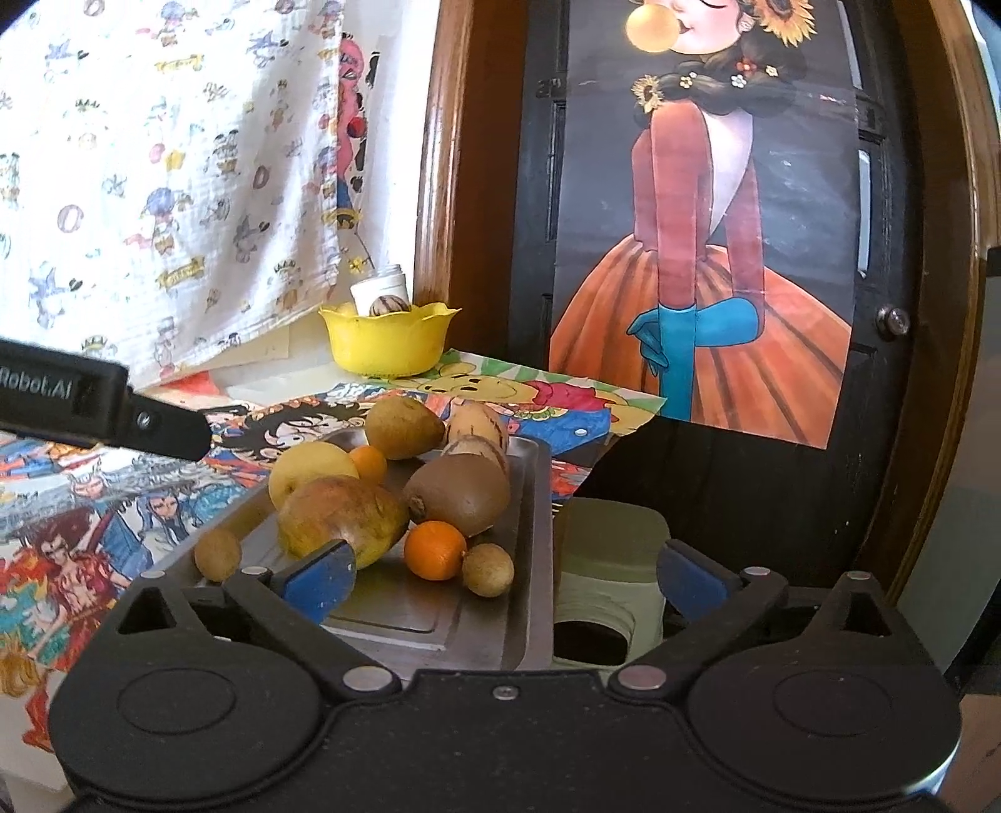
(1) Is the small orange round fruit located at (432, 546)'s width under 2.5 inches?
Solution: Yes
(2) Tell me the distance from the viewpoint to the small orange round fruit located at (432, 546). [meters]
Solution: 0.229 meters
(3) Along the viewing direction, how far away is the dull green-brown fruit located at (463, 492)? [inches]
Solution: 9.9 inches
